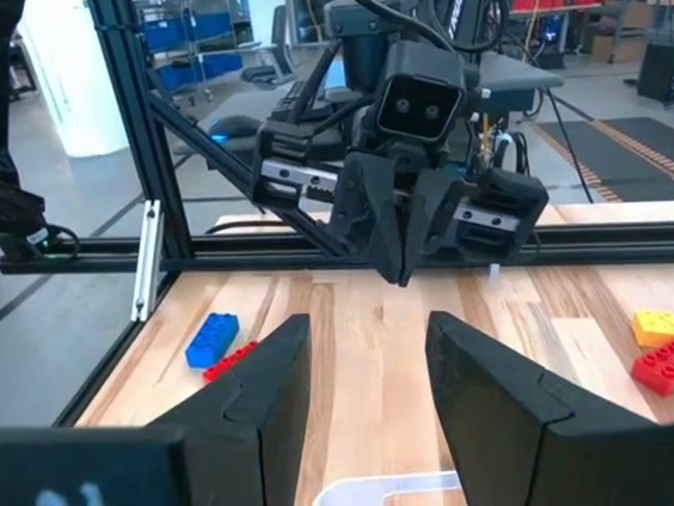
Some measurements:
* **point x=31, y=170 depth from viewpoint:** 3.80 metres
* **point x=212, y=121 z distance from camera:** 1.02 metres
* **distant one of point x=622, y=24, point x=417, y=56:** point x=622, y=24
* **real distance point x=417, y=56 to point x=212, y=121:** 0.84 metres
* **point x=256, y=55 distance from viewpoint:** 5.42 metres
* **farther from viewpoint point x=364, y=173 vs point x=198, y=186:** point x=198, y=186
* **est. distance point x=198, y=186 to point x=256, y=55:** 2.82 metres
